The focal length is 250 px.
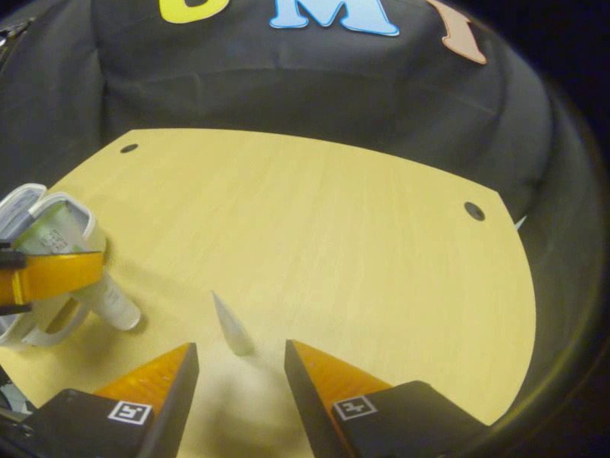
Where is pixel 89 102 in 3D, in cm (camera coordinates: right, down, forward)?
(-84.6, -65.9, 58.7)

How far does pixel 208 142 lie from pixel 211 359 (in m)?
0.49

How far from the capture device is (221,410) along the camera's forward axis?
152mm

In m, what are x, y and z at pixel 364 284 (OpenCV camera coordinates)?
(0.069, 0.069, 0.262)

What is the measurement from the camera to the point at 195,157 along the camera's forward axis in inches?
17.09

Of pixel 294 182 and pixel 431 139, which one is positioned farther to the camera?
pixel 431 139

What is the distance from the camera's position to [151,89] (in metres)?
0.66

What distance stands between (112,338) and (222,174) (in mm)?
333

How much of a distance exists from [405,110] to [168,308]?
68.4cm

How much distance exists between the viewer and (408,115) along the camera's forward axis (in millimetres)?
529

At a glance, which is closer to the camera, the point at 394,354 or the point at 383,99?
the point at 394,354

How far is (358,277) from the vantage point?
269mm

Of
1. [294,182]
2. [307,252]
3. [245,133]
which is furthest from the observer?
[245,133]

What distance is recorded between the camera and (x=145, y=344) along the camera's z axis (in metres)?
0.18

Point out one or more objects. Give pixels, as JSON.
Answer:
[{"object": "pouch", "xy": [18, 216]}]

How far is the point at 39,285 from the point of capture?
0.07 meters

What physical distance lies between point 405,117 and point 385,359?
0.60 m

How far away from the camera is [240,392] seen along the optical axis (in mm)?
169
